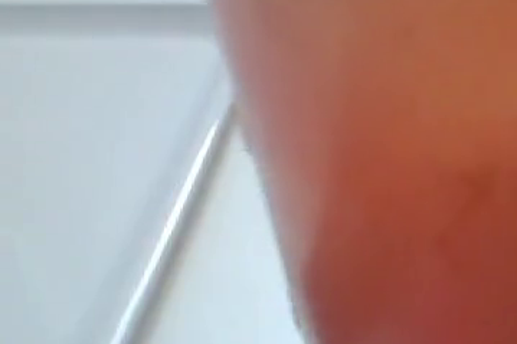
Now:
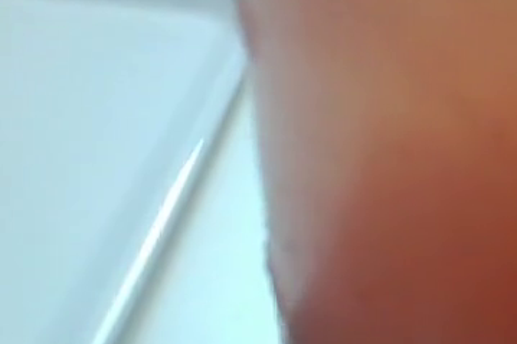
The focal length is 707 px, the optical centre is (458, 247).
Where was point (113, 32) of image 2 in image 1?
[117, 61]
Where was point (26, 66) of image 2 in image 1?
[42, 102]
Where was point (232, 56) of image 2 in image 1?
[224, 74]
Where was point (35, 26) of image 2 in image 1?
[48, 63]
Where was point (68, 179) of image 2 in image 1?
[80, 203]
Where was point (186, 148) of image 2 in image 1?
[182, 166]
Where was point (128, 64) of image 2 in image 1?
[131, 90]
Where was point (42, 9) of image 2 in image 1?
[54, 45]
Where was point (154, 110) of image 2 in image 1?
[155, 132]
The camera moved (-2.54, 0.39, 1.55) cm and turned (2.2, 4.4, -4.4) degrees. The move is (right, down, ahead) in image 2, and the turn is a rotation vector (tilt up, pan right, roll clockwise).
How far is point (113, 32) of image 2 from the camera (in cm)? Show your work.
Match in image 1: (117, 61)
Lens distortion: small
Without the rotation = (117, 61) rotated by (-2.2, -4.4, 4.4) degrees = (66, 54)
Parallax in x = 66 - 113 = -47 px
Pixels from centre = 66 - 458 = -392 px
Depth = (focal length × move right - pixels from centre × move ahead) / parallax = (707 × (-2.54) - (-392) × 1.55) / (-47) = (-1795.78 - (-607.6)) / (-47) = -1188.18 / (-47) = 25.3 cm
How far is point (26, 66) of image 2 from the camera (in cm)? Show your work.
Match in image 1: (42, 102)
Lens distortion: too large to triangulate
Depth ≈ 23.2 cm
